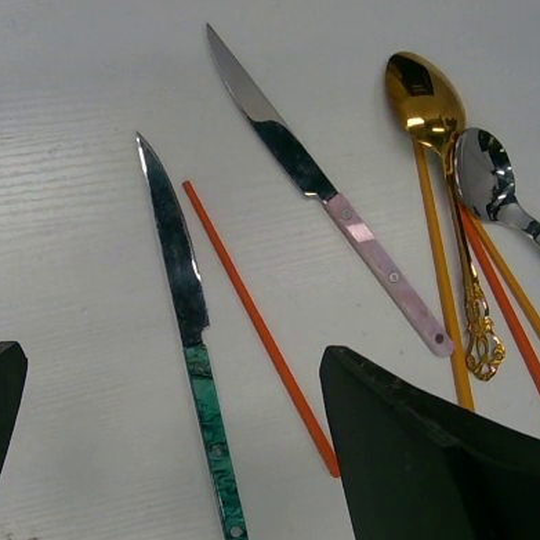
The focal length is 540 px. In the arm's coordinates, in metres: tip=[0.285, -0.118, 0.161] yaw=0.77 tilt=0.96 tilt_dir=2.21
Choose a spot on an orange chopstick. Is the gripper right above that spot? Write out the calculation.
Orange chopstick: pixel (258, 326)
Going straight down, the gripper lands at: (134, 342)
Gap right in the image ≈ 0.069 m
Gap up in the image ≈ 0.008 m
Image right, in the arm's axes = (cos(yaw), sin(yaw)) = (cos(0.77), sin(0.77)) = (0.718, 0.696)
Image up, in the arm's axes = (-sin(yaw), cos(yaw)) = (-0.696, 0.718)
Move = gap right × image right + gap up × image up = 0.069 × (0.718, 0.696) + 0.008 × (-0.696, 0.718) = (0.044, 0.054) m
New position = tip + move = (0.285, -0.118) + (0.044, 0.054) = (0.329, -0.064) m
Distance to move = √(0.044² + 0.054²) = 0.070 m
Lined up (within 0.02 m)? 0.070 ≥ 0.02, so no
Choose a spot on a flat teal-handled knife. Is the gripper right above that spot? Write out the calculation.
Flat teal-handled knife: pixel (187, 307)
Going straight down, the gripper lands at: (134, 342)
Gap right in the image ≈ 0.028 m
Gap up in the image ≈ 0.019 m
Image right, in the arm's axes = (cos(yaw), sin(yaw)) = (cos(0.77), sin(0.77)) = (0.718, 0.696)
Image up, in the arm's axes = (-sin(yaw), cos(yaw)) = (-0.696, 0.718)
Move = gap right × image right + gap up × image up = 0.028 × (0.718, 0.696) + 0.019 × (-0.696, 0.718) = (0.007, 0.033) m
New position = tip + move = (0.285, -0.118) + (0.007, 0.033) = (0.292, -0.085) m
Distance to move = √(0.007² + 0.033²) = 0.034 m
Lined up (within 0.02 m)? 0.034 ≥ 0.02, so no
